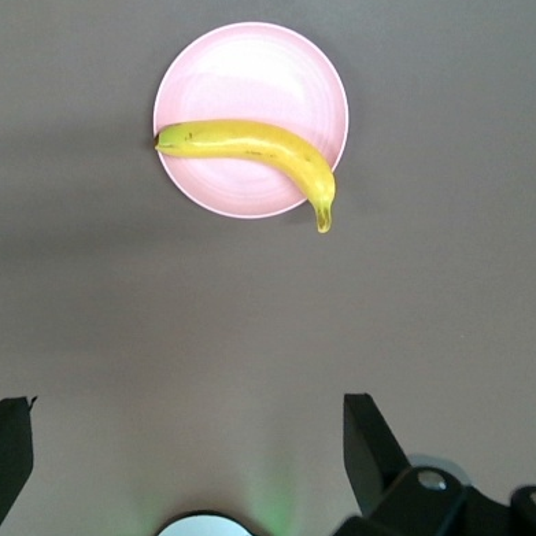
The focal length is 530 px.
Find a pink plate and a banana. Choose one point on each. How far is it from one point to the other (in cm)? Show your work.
Pink plate: pixel (257, 71), depth ≈ 54.0 cm
Banana: pixel (224, 137), depth ≈ 52.3 cm
Offset across the image ≈ 7.7 cm
Depth offset = 54.0 − 52.3 = 1.7 cm
Total distance = √(offset across the image² + depth offset²) = √(7.7² + 1.7²) = 7.9 cm
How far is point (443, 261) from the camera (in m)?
0.61
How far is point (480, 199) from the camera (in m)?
0.59
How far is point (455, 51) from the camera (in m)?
0.55
